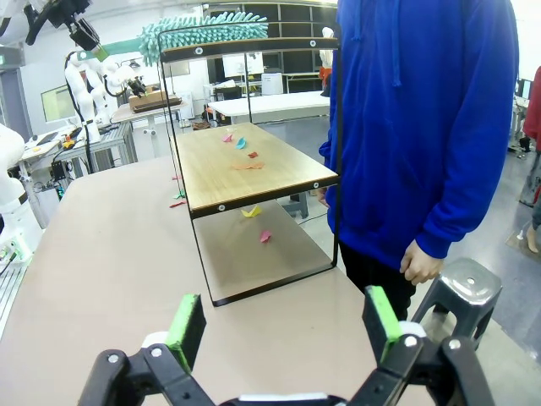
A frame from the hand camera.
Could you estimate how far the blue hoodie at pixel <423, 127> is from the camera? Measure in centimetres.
42.3 cm
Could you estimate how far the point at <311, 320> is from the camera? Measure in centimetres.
39.7 cm
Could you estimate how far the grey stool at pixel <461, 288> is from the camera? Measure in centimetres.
93.1 cm
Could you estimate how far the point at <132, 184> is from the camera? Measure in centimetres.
86.5 cm
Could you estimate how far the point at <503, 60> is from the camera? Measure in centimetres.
29.4 cm
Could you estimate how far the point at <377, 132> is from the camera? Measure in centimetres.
49.2 cm
